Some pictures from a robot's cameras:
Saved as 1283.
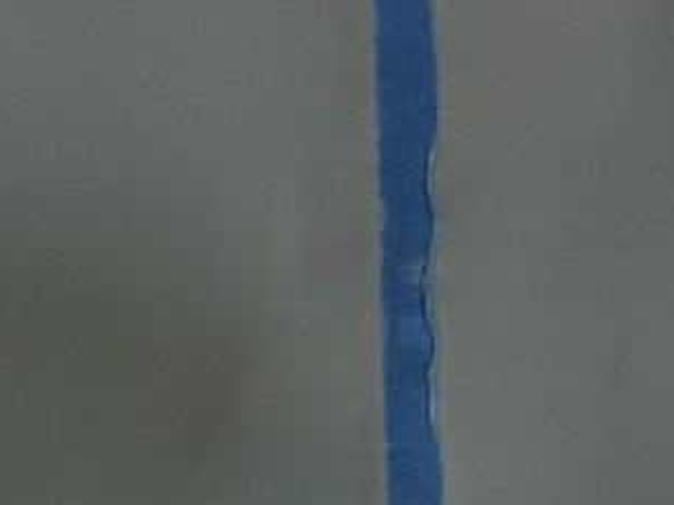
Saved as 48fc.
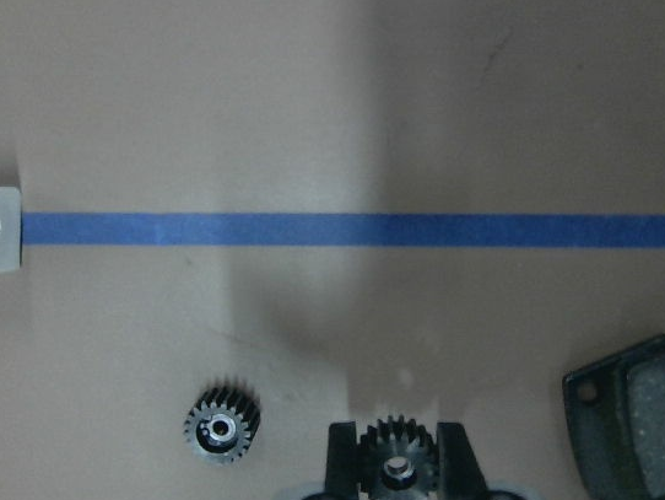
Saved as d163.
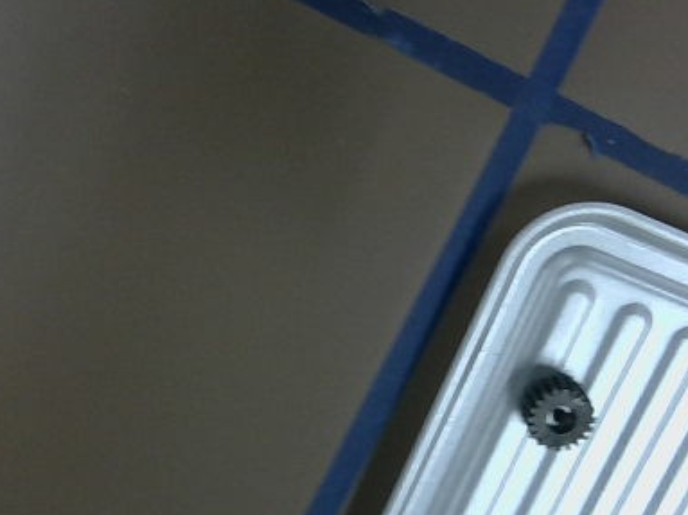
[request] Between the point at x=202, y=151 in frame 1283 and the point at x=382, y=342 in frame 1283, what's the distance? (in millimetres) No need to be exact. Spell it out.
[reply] forty-four millimetres
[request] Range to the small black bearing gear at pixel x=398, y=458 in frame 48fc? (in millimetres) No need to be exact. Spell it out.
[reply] one hundred forty-five millimetres
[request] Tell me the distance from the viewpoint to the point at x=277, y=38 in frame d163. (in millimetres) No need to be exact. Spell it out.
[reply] two hundred forty-eight millimetres
